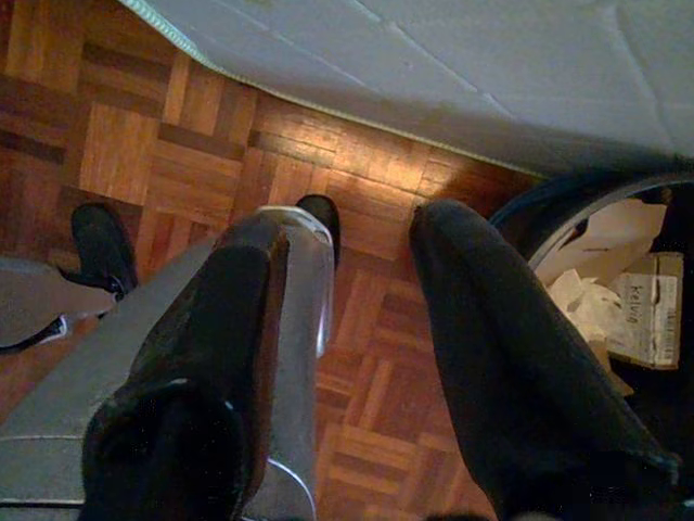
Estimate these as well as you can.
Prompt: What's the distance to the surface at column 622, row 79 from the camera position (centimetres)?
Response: Around 22.4 centimetres.

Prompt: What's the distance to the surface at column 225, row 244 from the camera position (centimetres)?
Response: Around 7.7 centimetres.

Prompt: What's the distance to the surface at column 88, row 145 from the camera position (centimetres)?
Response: Around 61.3 centimetres.

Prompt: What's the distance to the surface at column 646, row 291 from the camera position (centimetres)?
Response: Around 47.2 centimetres.

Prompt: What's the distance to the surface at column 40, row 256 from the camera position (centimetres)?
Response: Around 64.6 centimetres.

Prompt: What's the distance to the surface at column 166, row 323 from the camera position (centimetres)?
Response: Around 6.5 centimetres.

